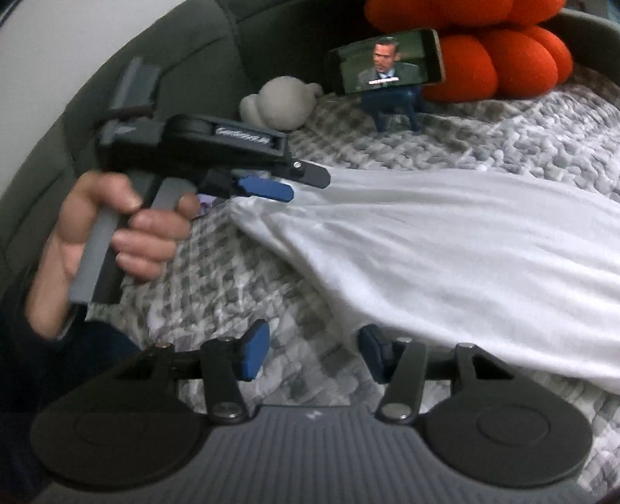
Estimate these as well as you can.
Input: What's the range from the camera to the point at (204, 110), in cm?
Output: ~53.7 centimeters
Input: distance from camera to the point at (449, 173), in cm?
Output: ~22.2 centimeters
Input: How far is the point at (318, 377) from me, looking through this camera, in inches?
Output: ~6.6 inches
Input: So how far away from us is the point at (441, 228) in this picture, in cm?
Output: ~18.7 centimeters
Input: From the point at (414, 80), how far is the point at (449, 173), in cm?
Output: ~15.5 centimeters
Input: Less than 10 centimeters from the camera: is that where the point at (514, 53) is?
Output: no
